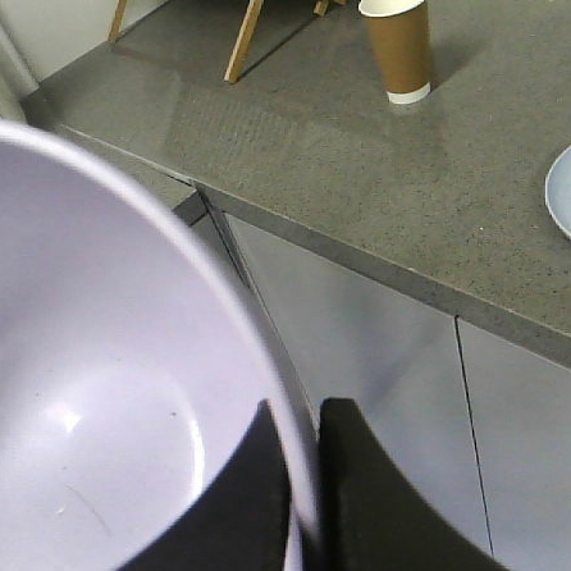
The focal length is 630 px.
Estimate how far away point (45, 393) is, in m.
0.166
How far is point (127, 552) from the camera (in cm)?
15.5
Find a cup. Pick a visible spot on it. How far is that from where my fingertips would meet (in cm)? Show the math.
Where the fingertips would meet: pixel (313, 442), depth: about 12.0 cm
Cup: pixel (396, 22), depth: about 76.7 cm
Ahead = object depth - fingertip depth = 76.7 - 12.0 = 64.7 cm
Right of the fingertips: about 10.0 cm
Down from the fingertips: about -34.7 cm
Distance = sqrt(ahead^2 + right^2 + down^2) = sqrt(64.7^2 + 10.0^2 + (-34.7)^2) = 74.1 cm
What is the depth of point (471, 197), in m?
0.691
